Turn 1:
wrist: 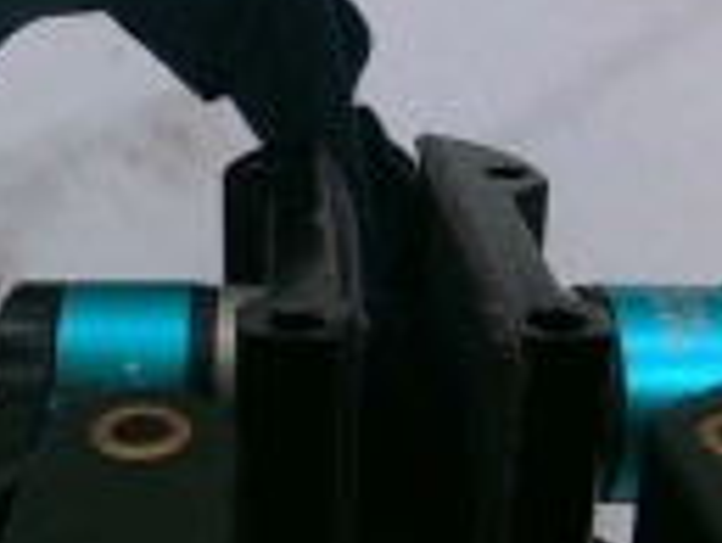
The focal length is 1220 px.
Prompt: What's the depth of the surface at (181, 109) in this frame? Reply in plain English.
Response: Estimated at 7.5 inches.

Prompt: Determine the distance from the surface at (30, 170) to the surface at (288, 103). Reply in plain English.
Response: Around 3.7 inches.

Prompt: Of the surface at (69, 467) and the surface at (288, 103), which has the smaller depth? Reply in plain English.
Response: That's the surface at (69, 467).

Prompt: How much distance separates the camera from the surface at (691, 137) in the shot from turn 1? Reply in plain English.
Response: It's 7.6 inches away.

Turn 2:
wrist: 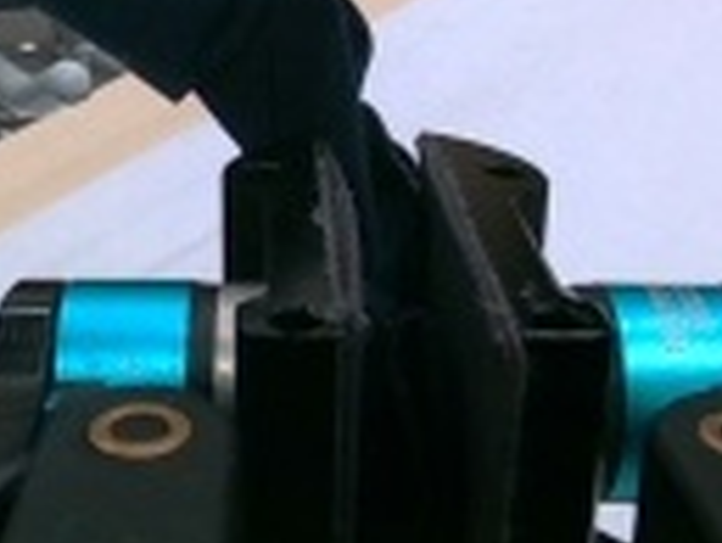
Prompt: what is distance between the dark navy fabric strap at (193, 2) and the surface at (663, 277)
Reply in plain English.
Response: My estimate is 11.4 inches.

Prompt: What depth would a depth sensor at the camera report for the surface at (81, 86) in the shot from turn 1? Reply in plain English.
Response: I'd estimate 7.6 inches.

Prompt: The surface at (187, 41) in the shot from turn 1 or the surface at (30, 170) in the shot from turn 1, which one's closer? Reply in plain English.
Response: Pretty sure it's the surface at (187, 41) in the shot from turn 1.

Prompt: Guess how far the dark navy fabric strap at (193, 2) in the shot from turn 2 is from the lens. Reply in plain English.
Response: It's about 3.8 inches away.

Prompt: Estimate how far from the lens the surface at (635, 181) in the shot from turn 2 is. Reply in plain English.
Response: About 15.7 inches from the camera.

